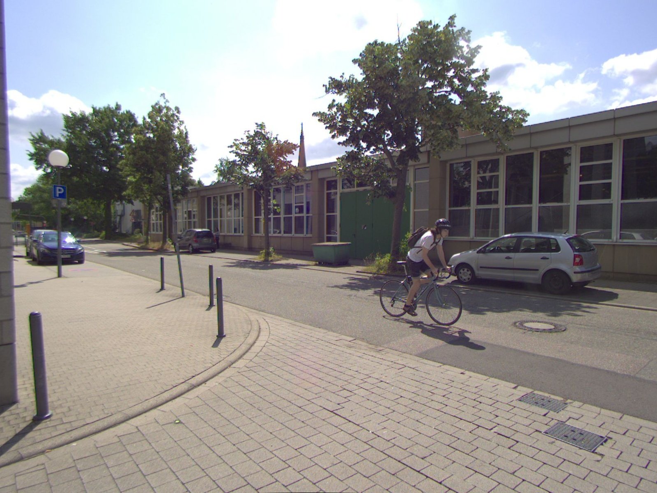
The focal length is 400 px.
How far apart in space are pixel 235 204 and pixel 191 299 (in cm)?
2336

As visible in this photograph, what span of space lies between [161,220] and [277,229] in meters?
10.8

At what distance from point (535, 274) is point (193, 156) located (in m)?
27.5

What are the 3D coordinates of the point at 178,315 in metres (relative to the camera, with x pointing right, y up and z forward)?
(-2.60, -1.15, 6.88)

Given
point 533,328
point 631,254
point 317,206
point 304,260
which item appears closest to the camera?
point 533,328

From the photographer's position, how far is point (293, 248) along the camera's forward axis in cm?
2490

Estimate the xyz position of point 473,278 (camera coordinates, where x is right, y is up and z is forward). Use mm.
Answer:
(4354, -917, 12372)

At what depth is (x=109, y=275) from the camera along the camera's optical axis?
1282 centimetres

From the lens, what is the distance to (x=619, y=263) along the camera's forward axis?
41.6ft

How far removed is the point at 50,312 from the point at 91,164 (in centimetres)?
5196

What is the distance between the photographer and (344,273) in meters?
14.0

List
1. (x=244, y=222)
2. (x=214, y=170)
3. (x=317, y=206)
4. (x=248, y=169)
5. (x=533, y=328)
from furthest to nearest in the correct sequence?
(x=214, y=170), (x=244, y=222), (x=317, y=206), (x=248, y=169), (x=533, y=328)

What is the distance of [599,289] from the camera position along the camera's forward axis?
1029 centimetres

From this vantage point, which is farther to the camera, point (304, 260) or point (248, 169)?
point (248, 169)

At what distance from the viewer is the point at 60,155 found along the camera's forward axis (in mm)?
52339

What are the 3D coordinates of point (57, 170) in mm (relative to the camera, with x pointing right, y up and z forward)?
(-37861, 10187, 54896)

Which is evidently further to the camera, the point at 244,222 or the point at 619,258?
the point at 244,222

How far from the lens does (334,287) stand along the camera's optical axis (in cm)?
1065

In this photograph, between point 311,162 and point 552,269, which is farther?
point 311,162

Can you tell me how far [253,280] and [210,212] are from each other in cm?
2300

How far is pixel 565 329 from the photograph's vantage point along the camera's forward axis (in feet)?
21.2

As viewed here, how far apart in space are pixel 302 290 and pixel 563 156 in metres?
11.0

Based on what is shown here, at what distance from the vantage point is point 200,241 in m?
26.8
